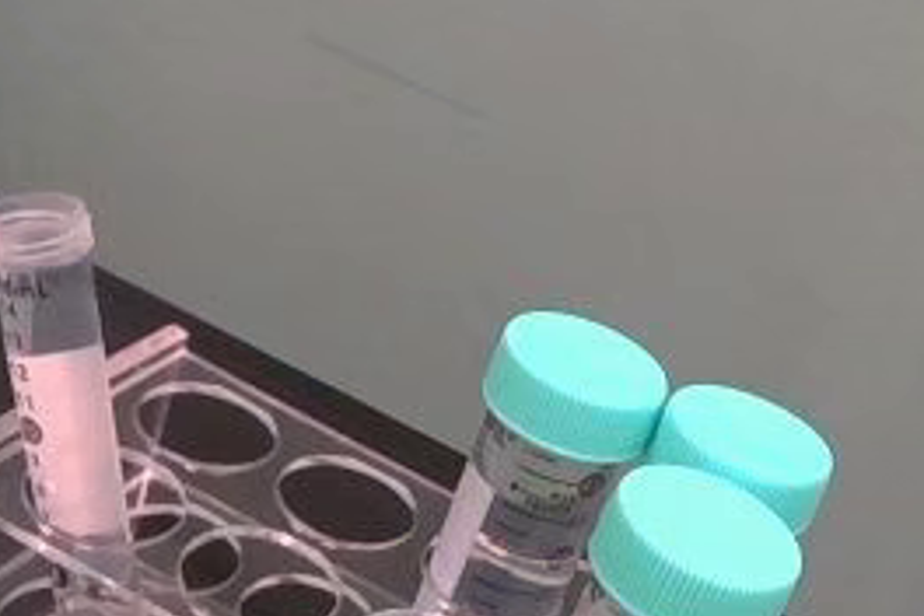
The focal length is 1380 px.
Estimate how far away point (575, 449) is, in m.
0.252
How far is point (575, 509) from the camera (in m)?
0.258
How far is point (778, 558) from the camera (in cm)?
22.6
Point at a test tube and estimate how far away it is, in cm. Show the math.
Position in the image: (33, 236)
Edges: (30, 476), (116, 459)
Apparent size = sqrt((116 - 30)^2 + (476 - 459)^2) = 88 px
Actual size: about 1.5 cm
Distance from the camera = focal length * actual size / apparent size = 1380 * 1.5 / 88 = 23.5 cm
